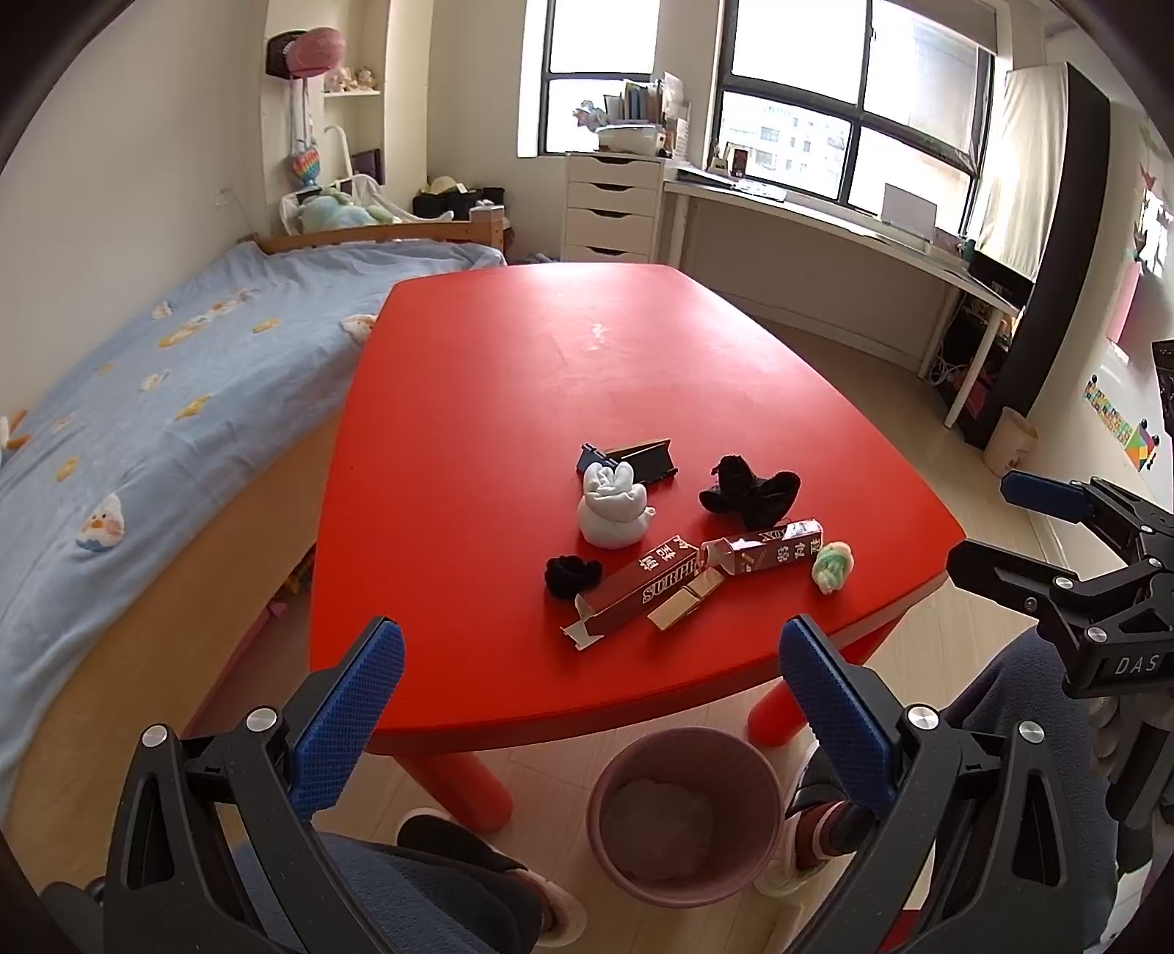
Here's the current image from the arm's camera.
the brown box located at (625, 594) grasp width (centimetres) = 3
nearer of the brown box located at (625, 594) and the blue cover located at (254, 382) = brown box
the brown box located at (625, 594)–the blue cover located at (254, 382) distance (centimetres) = 60
